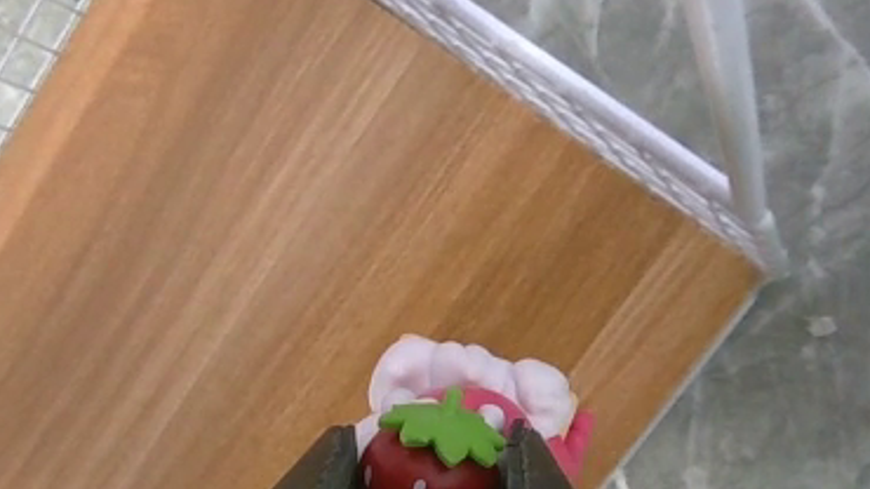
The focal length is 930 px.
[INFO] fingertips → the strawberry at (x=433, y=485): 1.8 centimetres
